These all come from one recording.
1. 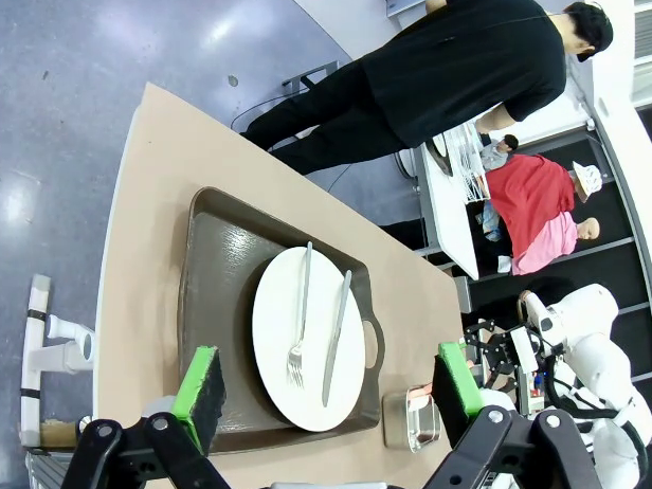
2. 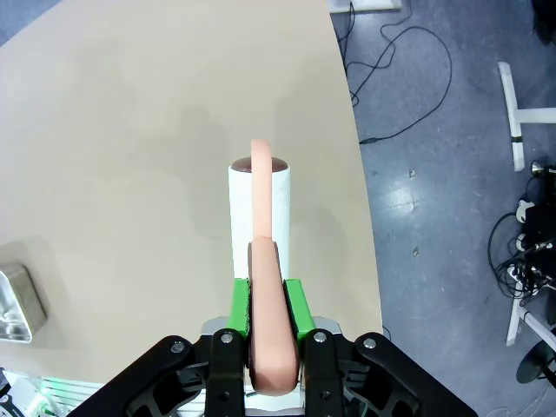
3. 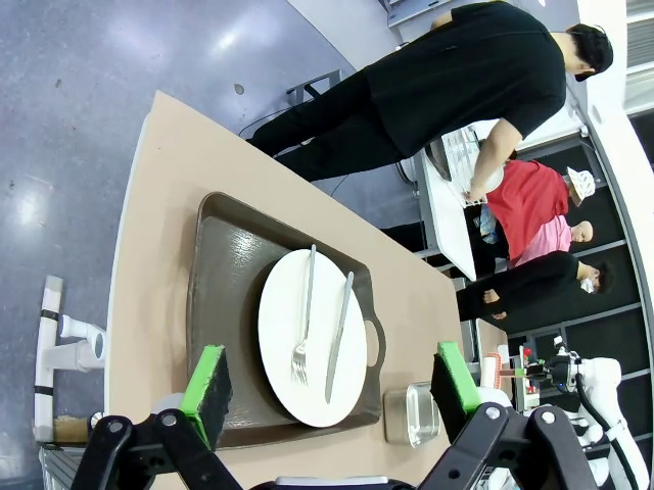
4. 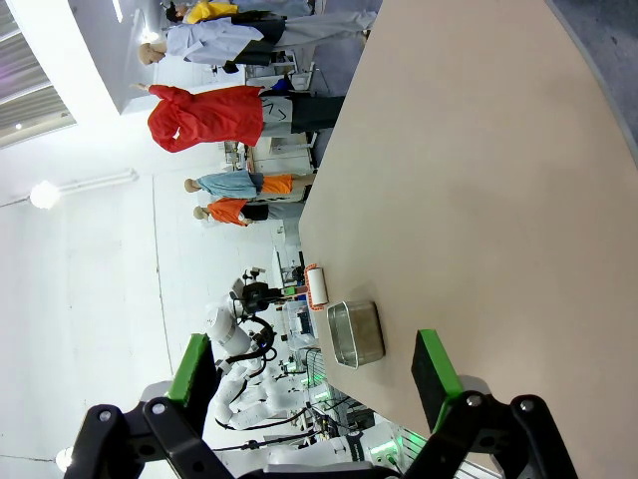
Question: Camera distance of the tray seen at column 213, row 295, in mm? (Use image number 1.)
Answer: 415

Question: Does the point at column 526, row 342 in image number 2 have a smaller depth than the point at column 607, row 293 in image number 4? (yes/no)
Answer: No

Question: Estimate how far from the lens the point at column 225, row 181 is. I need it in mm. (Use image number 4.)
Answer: 4835

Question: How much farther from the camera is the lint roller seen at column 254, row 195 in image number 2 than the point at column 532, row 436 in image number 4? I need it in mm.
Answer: 106

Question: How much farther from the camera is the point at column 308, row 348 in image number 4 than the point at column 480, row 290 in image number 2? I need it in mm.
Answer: 1381

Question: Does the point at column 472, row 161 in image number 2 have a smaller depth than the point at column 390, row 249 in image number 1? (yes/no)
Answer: No

